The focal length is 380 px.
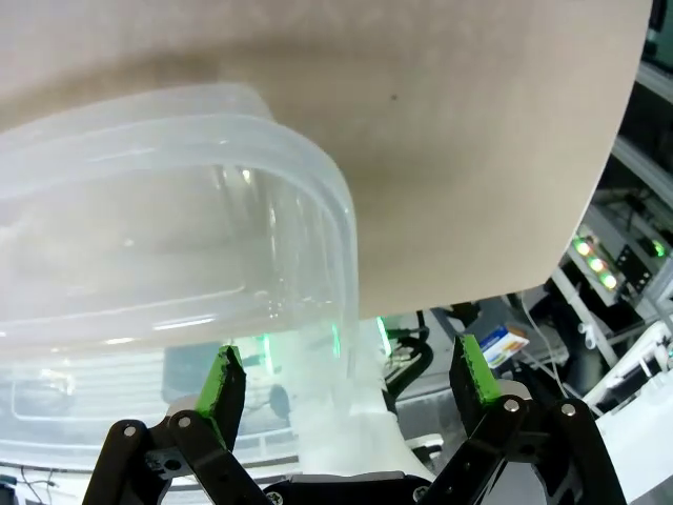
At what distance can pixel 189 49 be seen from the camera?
0.139 metres

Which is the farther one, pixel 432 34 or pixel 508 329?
pixel 508 329

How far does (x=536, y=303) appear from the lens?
2.088 m

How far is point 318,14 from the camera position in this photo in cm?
14.1

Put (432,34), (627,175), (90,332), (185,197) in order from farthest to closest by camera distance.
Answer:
(627,175) > (90,332) > (185,197) > (432,34)

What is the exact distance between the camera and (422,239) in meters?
0.248

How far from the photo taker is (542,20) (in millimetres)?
154

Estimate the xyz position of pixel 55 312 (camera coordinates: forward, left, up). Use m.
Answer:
(0.221, 0.203, -0.038)

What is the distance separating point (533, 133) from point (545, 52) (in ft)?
0.175

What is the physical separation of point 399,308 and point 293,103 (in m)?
0.184

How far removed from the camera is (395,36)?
0.154m

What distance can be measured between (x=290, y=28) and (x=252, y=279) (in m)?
0.152

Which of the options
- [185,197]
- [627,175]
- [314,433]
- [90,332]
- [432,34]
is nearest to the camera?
[432,34]

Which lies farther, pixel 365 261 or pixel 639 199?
pixel 639 199

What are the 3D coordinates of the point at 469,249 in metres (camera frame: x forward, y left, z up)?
(0.267, -0.096, 0.008)

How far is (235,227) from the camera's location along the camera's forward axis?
0.210 meters

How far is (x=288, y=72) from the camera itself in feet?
0.515

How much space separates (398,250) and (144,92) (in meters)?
0.179

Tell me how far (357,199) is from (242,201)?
0.064m

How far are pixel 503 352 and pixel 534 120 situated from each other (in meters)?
1.393

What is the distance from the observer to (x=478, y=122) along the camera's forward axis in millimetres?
194

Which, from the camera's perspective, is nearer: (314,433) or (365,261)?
(365,261)

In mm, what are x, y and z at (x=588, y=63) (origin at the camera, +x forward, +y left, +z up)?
(175, -153, 120)
